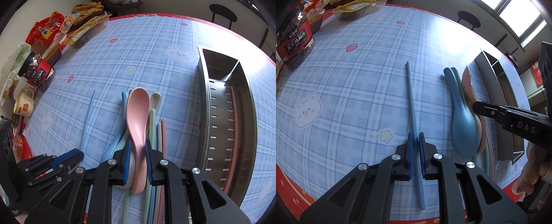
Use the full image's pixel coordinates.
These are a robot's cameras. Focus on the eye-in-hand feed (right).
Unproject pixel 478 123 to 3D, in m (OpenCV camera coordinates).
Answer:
(0.095, 0.019, 0.135)

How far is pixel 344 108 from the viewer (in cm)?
11.9

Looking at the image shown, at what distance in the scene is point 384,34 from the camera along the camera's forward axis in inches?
7.22

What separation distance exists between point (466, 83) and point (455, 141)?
91 mm

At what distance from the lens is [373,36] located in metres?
0.175

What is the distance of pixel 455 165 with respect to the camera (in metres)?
0.073

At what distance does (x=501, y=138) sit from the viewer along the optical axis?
0.517ft

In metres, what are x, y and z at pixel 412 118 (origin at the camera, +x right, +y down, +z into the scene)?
(-0.002, 0.010, 0.138)

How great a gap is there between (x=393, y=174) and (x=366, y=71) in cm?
14.4

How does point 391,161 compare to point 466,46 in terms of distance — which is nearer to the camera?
point 391,161

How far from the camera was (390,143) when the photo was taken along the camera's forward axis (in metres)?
0.121

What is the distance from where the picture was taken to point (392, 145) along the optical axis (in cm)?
12.1

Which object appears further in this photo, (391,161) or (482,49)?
(482,49)

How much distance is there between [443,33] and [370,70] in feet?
0.817

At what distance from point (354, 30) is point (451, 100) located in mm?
270

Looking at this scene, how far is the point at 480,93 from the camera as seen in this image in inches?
7.65

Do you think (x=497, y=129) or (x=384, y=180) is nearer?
(x=384, y=180)
